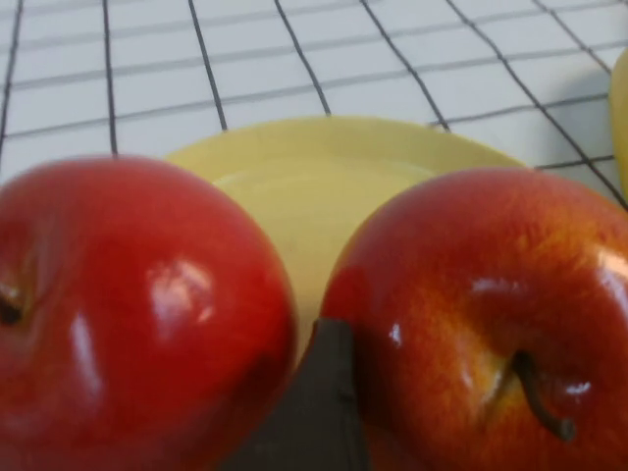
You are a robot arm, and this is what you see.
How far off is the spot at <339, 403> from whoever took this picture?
That's 0.079 meters.
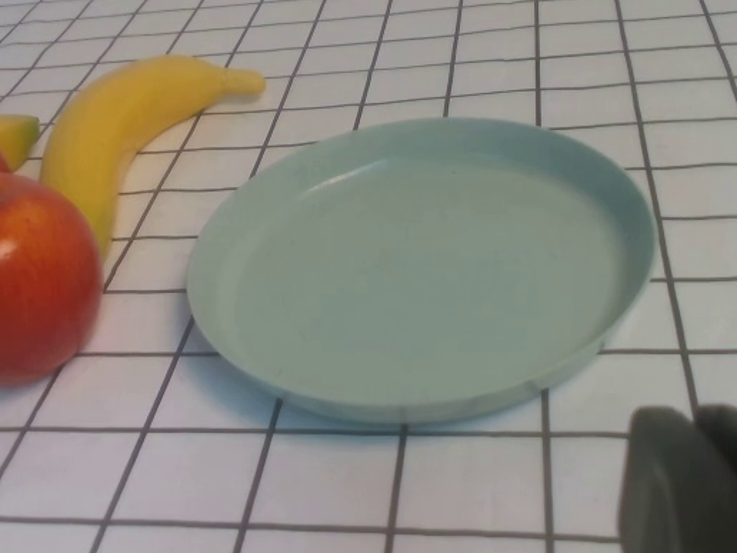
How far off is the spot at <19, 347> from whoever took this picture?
That's 0.318 meters.
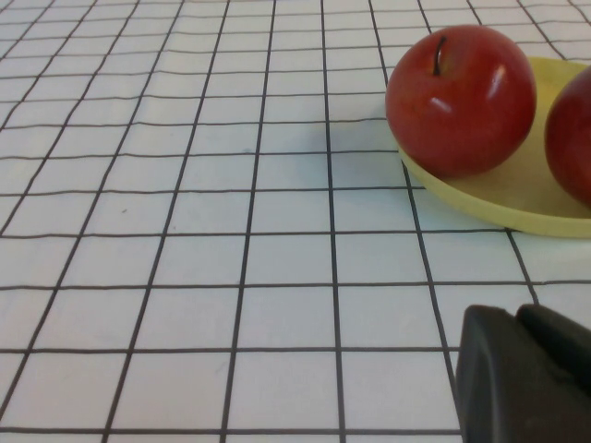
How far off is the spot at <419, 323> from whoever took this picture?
That's 0.265 meters.
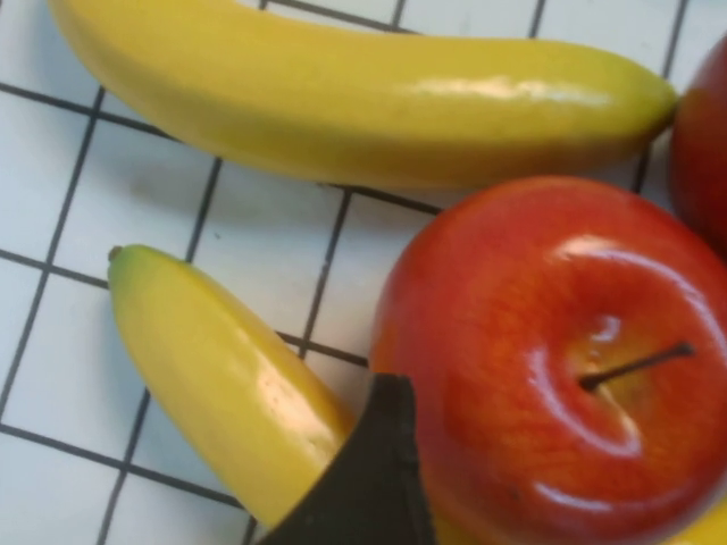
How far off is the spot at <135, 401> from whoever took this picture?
That's 0.204 meters.
